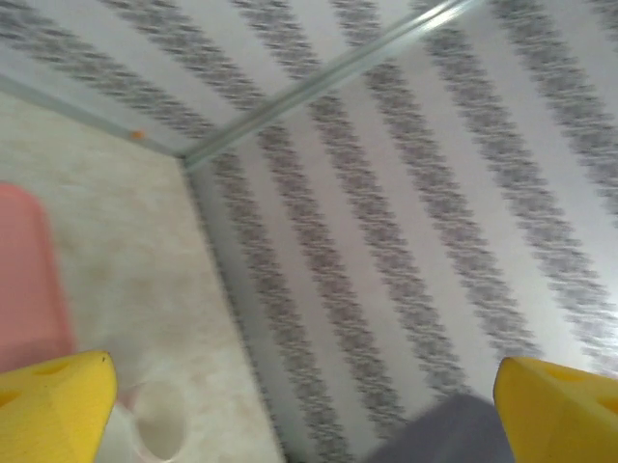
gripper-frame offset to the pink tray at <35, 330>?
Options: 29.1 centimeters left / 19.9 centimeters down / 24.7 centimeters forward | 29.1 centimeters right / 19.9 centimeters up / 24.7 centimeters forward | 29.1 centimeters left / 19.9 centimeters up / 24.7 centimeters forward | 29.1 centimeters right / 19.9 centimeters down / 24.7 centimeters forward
29.1 centimeters left / 19.9 centimeters down / 24.7 centimeters forward
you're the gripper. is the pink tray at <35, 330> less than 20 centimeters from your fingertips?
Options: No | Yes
No
